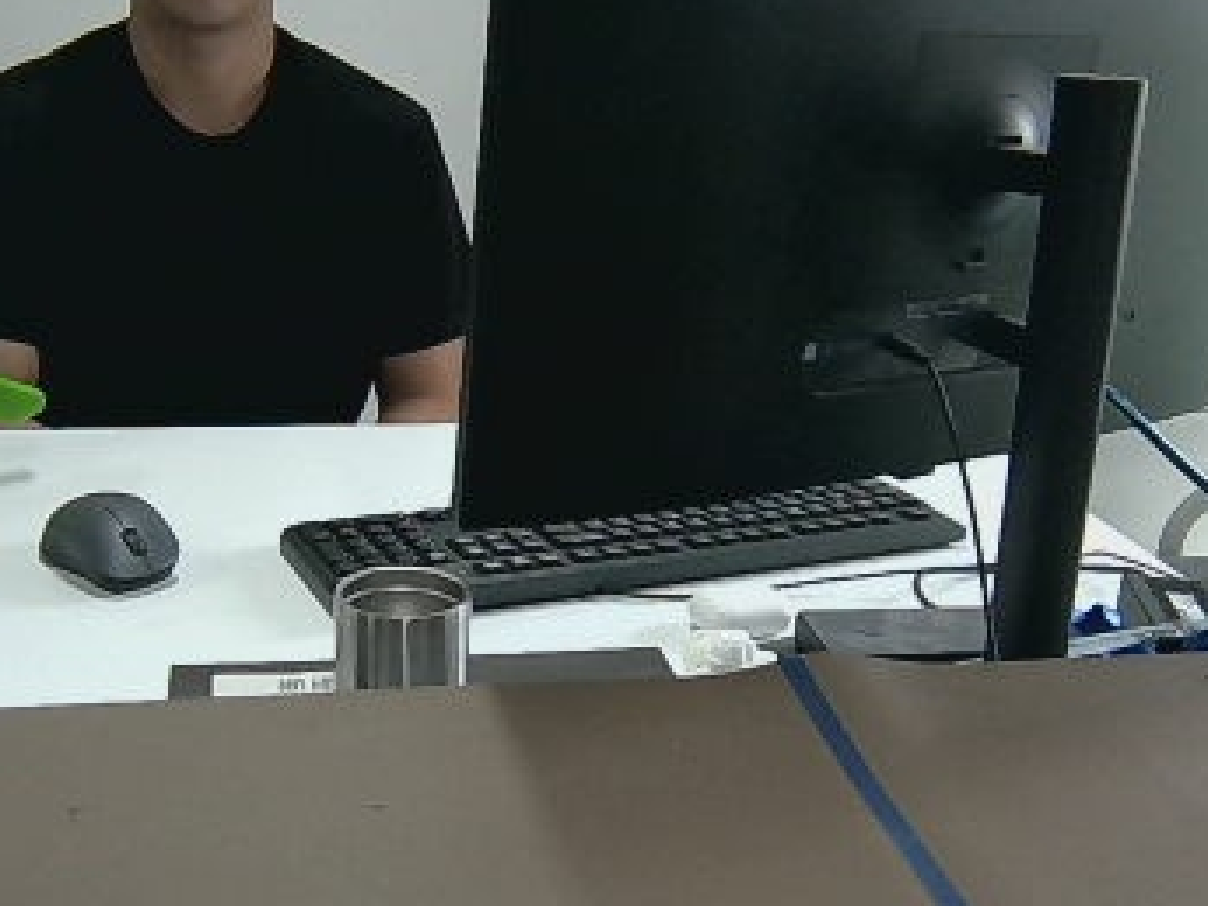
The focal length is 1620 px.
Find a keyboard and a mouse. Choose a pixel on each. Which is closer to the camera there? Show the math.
Keyboard: pixel (863, 515), depth ~ 110.6 cm
Mouse: pixel (110, 540), depth ~ 98.3 cm
Compare the depths: 98.3 < 110.6
Closer to the camera: mouse
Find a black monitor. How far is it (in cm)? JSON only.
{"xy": [786, 8], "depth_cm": 67.7}
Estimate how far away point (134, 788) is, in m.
0.554
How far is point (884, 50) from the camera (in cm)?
71.0
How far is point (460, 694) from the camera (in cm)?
63.0
